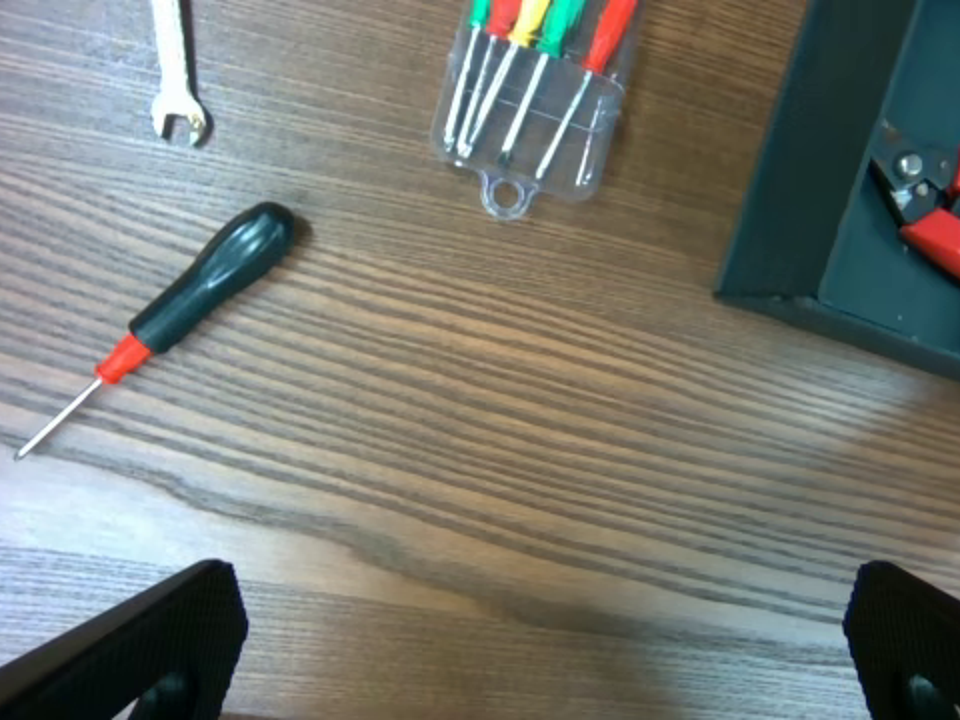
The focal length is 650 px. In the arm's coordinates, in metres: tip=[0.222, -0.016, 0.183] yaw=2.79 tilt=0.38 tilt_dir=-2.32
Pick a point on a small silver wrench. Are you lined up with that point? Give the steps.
Small silver wrench: at (175, 103)
Spot straight below the gripper: (481, 388)
Gap right in the image ~ -0.121 m
Gap up in the image ~ 0.117 m
Image right, in the arm's axes = (cos(yaw), sin(yaw)) = (cos(2.79), sin(2.79)) = (-0.939, 0.344)
Image up, in the arm's axes = (-sin(yaw), cos(yaw)) = (-0.344, -0.939)
Move = gap right * image right + gap up * image up = -0.121 * (-0.939, 0.344) + 0.117 * (-0.344, -0.939) = (0.073, -0.151) m
New position = tip + move = (0.222, -0.016) + (0.073, -0.151) = (0.295, -0.167) m
Length of the move = sqrt(0.073**2 + (-0.151)**2) = 0.168 m
Lined up (within 0.02 m)? 0.168 >= 0.02, so no
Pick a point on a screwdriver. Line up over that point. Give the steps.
Screwdriver: at (251, 247)
Spot straight below the gripper: (481, 388)
Gap right in the image ~ -0.090 m
Gap up in the image ~ 0.060 m
Image right, in the arm's axes = (cos(yaw), sin(yaw)) = (cos(2.79), sin(2.79)) = (-0.939, 0.344)
Image up, in the arm's axes = (-sin(yaw), cos(yaw)) = (-0.344, -0.939)
Move = gap right * image right + gap up * image up = -0.090 * (-0.939, 0.344) + 0.060 * (-0.344, -0.939) = (0.064, -0.087) m
New position = tip + move = (0.222, -0.016) + (0.064, -0.087) = (0.286, -0.103) m
Length of the move = sqrt(0.064**2 + (-0.087)**2) = 0.108 m
Lined up to begin with (within 0.02 m)? 0.108 >= 0.02, so no
